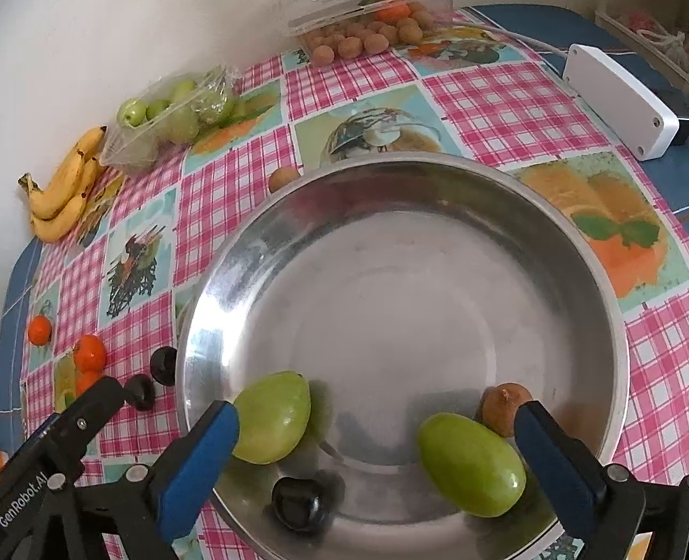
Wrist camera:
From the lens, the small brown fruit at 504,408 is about 12.3 centimeters away.
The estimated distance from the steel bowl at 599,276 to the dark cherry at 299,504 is 18.2 centimeters.
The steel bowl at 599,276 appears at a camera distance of 12.0 centimeters.
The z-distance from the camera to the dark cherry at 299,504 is 13.1 centimeters.
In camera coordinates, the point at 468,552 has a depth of 10.2 centimeters.
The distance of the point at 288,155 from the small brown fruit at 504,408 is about 24.2 centimeters.
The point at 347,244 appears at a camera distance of 20.4 centimeters.
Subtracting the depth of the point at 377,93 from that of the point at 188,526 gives -19.9 centimeters.
